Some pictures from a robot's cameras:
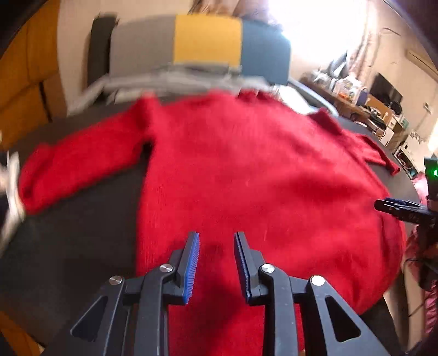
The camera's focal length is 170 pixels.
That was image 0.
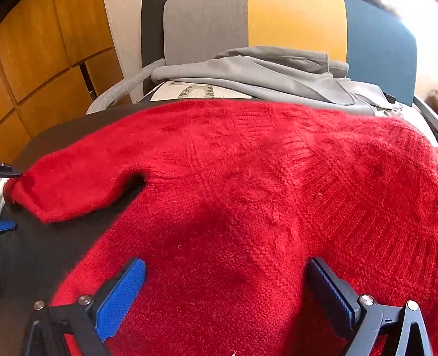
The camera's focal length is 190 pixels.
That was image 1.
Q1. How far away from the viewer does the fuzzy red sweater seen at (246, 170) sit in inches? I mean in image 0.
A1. 8.0

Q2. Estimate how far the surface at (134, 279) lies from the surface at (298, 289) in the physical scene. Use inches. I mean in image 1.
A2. 3.6

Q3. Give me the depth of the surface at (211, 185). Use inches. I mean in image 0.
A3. 7.2

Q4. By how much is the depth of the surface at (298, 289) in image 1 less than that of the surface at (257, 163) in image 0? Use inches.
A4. 5.1

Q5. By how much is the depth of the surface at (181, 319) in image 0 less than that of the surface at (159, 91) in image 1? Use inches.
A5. 18.6

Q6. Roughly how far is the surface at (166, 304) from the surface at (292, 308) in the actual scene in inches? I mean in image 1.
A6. 2.8

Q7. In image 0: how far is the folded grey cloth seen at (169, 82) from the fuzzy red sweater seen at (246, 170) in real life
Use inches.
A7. 25.9

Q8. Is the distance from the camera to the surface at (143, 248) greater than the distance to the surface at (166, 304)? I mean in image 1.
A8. yes

